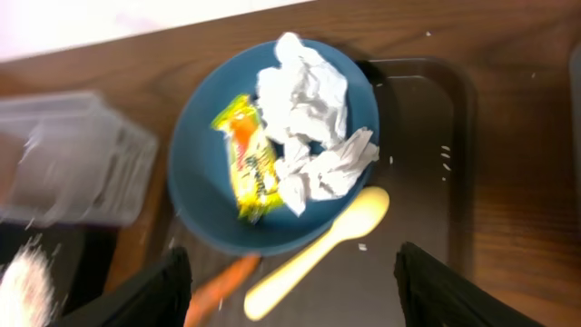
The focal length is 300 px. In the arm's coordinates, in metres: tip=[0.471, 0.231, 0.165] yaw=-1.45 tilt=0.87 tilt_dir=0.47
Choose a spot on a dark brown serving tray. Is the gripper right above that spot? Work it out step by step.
Dark brown serving tray: at (346, 296)
Spot straight below the gripper: (365, 275)
Error right in the picture ≈ -0.017 m
Error up in the picture ≈ -0.016 m
Picture right, in the arm's axes = (cos(yaw), sin(yaw)) = (cos(-1.45), sin(-1.45)) = (0.121, -0.993)
Picture up, in the arm's axes = (-sin(yaw), cos(yaw)) = (0.993, 0.121)
Move = error right × picture right + error up × picture up = -0.017 × (0.121, -0.993) + (-0.016) × (0.993, 0.121) = (-0.018, 0.015) m
Target = tip + move = (0.471, 0.231) + (-0.018, 0.015) = (0.453, 0.246) m
Distance to move = √((-0.018)² + 0.015²) = 0.023 m
Lined up (within 0.02 m)? 0.023 ≥ 0.02, so no
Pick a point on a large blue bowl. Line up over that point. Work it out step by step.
Large blue bowl: at (201, 189)
Spot straight below the gripper: (365, 275)
Error right in the picture ≈ -0.150 m
Error up in the picture ≈ 0.079 m
Picture right, in the arm's axes = (cos(yaw), sin(yaw)) = (cos(-1.45), sin(-1.45)) = (0.121, -0.993)
Picture up, in the arm's axes = (-sin(yaw), cos(yaw)) = (0.993, 0.121)
Move = error right × picture right + error up × picture up = -0.150 × (0.121, -0.993) + 0.079 × (0.993, 0.121) = (0.060, 0.159) m
Target = tip + move = (0.471, 0.231) + (0.060, 0.159) = (0.531, 0.390) m
Distance to move = √(0.060² + 0.159²) = 0.170 m
Lined up already (within 0.02 m)? 0.170 ≥ 0.02, so no
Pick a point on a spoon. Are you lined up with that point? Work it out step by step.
Spoon: at (359, 218)
Spot straight below the gripper: (365, 275)
Error right in the picture ≈ -0.001 m
Error up in the picture ≈ 0.045 m
Picture right, in the arm's axes = (cos(yaw), sin(yaw)) = (cos(-1.45), sin(-1.45)) = (0.121, -0.993)
Picture up, in the arm's axes = (-sin(yaw), cos(yaw)) = (0.993, 0.121)
Move = error right × picture right + error up × picture up = -0.001 × (0.121, -0.993) + 0.045 × (0.993, 0.121) = (0.045, 0.006) m
Target = tip + move = (0.471, 0.231) + (0.045, 0.006) = (0.516, 0.237) m
Distance to move = √(0.045² + 0.006²) = 0.045 m
Lined up (within 0.02 m)? 0.045 ≥ 0.02, so no
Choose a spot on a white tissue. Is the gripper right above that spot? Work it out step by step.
White tissue: at (301, 89)
Spot straight below the gripper: (365, 275)
Error right in the picture ≈ -0.034 m
Error up in the picture ≈ 0.150 m
Picture right, in the arm's axes = (cos(yaw), sin(yaw)) = (cos(-1.45), sin(-1.45)) = (0.121, -0.993)
Picture up, in the arm's axes = (-sin(yaw), cos(yaw)) = (0.993, 0.121)
Move = error right × picture right + error up × picture up = -0.034 × (0.121, -0.993) + 0.150 × (0.993, 0.121) = (0.145, 0.052) m
Target = tip + move = (0.471, 0.231) + (0.145, 0.052) = (0.616, 0.283) m
Distance to move = √(0.145² + 0.052²) = 0.154 m
Lined up (within 0.02 m)? 0.154 ≥ 0.02, so no
